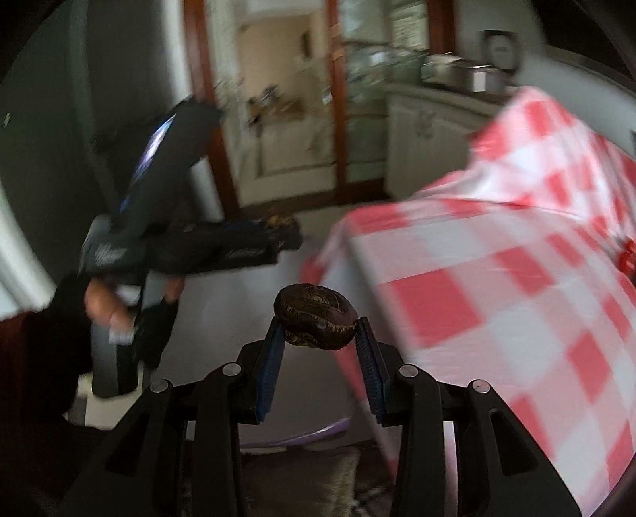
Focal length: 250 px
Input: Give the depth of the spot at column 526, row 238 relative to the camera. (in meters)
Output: The spot at column 526, row 238 sits about 0.20 meters away.
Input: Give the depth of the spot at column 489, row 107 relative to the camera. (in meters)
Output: The spot at column 489, row 107 sits about 0.52 meters away.
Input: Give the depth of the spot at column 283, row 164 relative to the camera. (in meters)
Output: The spot at column 283, row 164 sits about 2.22 meters away.
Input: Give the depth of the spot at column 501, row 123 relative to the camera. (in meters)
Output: The spot at column 501, row 123 sits about 0.20 meters away.
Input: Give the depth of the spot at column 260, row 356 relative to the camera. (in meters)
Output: The spot at column 260, row 356 sits about 0.09 meters away.
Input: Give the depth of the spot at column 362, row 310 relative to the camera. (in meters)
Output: The spot at column 362, row 310 sits about 0.18 meters away.
